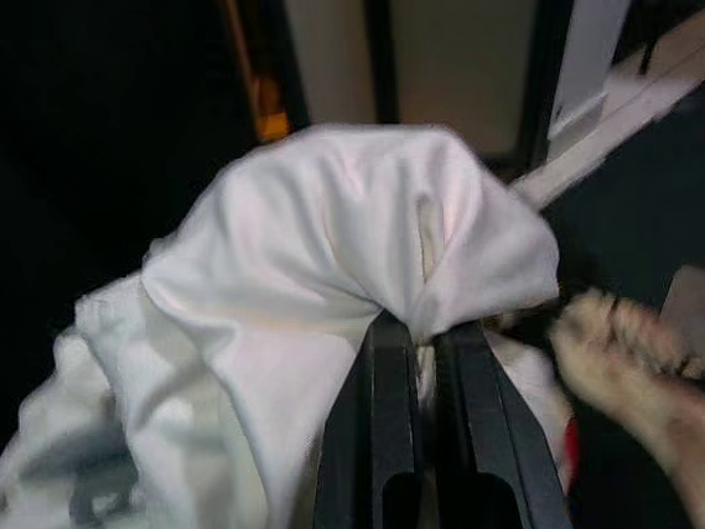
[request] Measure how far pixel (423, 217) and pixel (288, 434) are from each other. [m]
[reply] 0.053 m
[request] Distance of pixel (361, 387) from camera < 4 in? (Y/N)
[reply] Y
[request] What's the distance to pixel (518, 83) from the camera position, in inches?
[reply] 36.8 in
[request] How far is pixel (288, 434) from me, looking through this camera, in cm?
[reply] 9.1 cm
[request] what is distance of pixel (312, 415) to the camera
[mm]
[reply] 94 mm
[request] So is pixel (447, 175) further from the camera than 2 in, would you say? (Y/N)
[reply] Y
